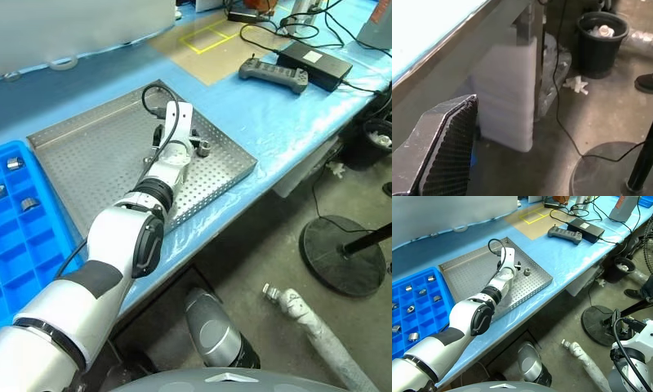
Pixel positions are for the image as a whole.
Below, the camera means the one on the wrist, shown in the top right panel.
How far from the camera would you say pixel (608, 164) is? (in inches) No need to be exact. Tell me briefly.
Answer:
The camera sees pixel (608, 164) at a depth of 42 in.
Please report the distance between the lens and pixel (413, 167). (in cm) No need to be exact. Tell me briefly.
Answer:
Pixel (413, 167) sits 7 cm from the camera.
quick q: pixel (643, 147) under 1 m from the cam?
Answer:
Yes
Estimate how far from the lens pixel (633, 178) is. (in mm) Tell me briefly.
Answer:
In this image, the depth of pixel (633, 178) is roughly 919 mm.
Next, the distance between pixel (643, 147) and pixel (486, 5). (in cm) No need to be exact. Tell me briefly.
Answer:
Measured in 3D, the distance from pixel (643, 147) to pixel (486, 5) is 57 cm.
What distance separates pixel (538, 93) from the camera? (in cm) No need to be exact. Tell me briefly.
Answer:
The depth of pixel (538, 93) is 111 cm.
